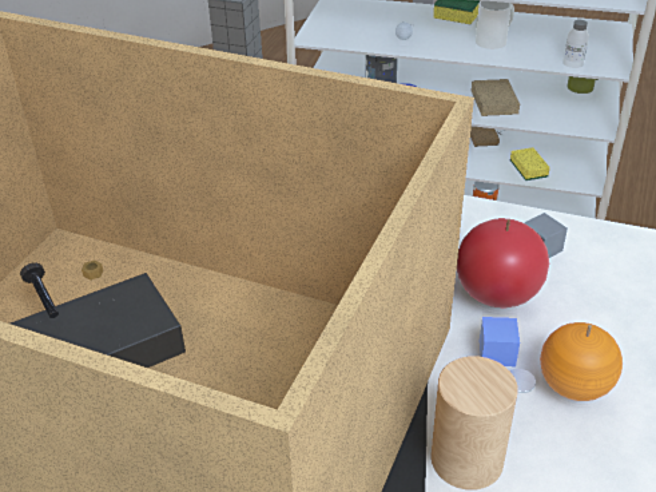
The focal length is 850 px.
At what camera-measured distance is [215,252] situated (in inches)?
29.53

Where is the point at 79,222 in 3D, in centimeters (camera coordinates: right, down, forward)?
(-23.5, -2.2, 80.0)

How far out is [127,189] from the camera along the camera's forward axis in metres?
0.745

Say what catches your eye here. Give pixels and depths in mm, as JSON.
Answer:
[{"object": "bolt", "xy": [34, 277], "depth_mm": 693}, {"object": "block", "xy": [500, 340], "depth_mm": 662}, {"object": "cylinder", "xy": [472, 421], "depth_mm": 542}]

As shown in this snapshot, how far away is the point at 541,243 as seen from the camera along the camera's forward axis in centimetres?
70.0

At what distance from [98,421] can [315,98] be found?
0.956ft

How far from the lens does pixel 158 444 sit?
0.405 metres

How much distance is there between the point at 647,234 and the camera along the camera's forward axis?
31.58 inches

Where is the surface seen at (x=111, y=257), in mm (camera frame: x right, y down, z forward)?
(-201, 11, 785)

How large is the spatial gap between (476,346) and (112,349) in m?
0.290

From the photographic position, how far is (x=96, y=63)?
0.670m

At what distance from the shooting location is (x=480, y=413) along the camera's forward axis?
1.766 feet

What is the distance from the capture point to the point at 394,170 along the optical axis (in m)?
0.619
